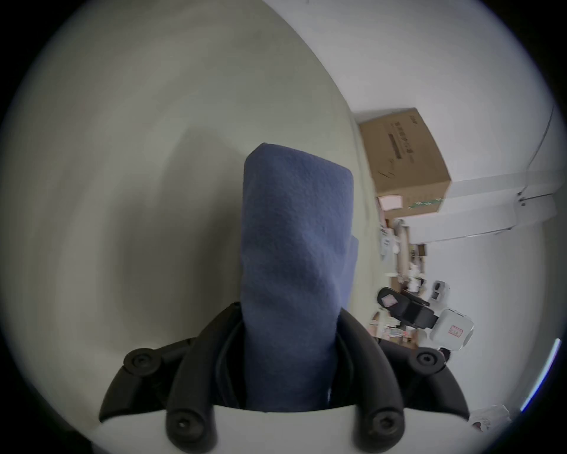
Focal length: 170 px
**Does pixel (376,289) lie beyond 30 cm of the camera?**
yes

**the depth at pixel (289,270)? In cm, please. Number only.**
6.8

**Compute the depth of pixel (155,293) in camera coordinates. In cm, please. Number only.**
6.9

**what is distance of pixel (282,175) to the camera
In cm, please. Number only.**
7.5

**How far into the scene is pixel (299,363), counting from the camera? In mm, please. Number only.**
58

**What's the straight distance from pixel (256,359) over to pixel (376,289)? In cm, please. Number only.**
65.0

